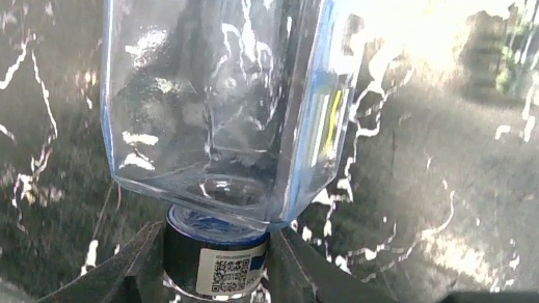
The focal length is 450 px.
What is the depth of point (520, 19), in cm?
14.1
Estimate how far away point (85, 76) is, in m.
0.186
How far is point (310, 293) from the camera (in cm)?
8.5
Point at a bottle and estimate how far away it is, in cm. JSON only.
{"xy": [234, 24], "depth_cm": 10.8}
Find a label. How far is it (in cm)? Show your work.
Pixel: (231, 269)
Endpoints: (198, 274), (263, 267)
Size in the image = √((263 − 198)² + (274 − 267)²) = 65 px
Physical size ≈ 2.0 cm
Depth = focal length × physical size ÷ size in the image = 450 × 2.0 ÷ 65 = 13.8 cm
